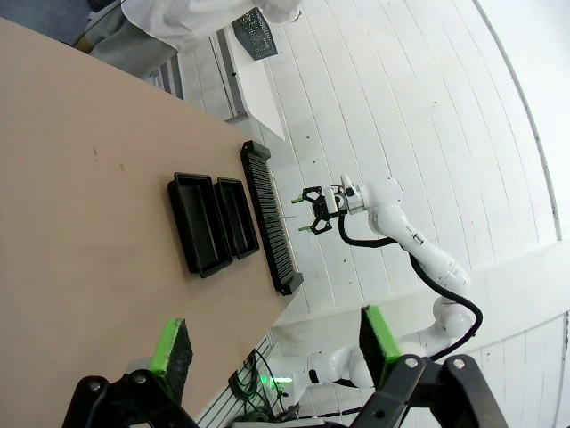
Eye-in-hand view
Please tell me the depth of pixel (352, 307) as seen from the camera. 2.07 meters.
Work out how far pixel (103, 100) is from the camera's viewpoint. 0.42 meters.
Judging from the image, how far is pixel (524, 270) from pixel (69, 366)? 2.33 meters.
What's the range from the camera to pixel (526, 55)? 1.69 meters.
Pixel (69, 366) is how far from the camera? 0.26 meters.
